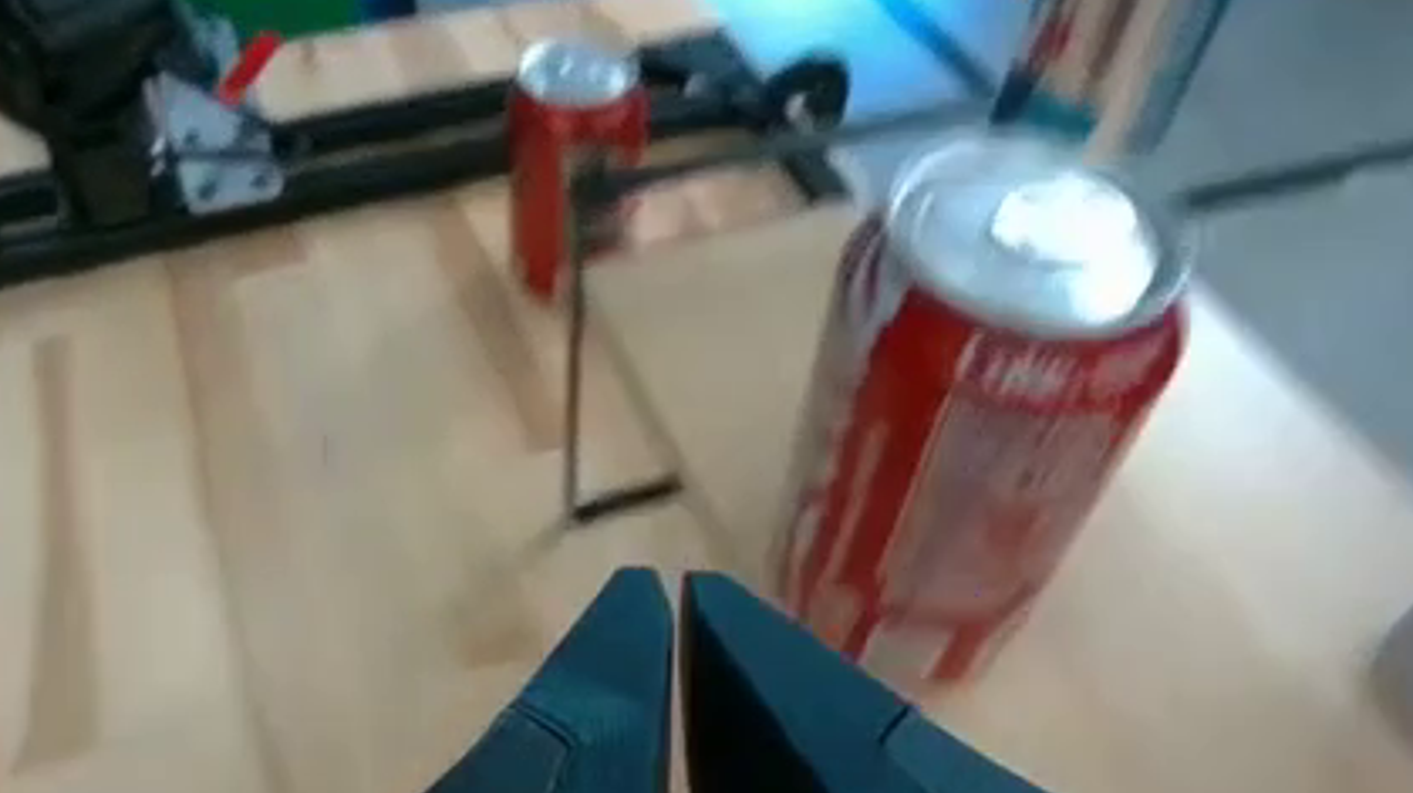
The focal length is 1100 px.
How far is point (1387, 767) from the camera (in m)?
0.262
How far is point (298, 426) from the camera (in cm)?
52.4
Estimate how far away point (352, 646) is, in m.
0.447
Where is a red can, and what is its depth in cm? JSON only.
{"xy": [1006, 332], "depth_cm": 18.7}
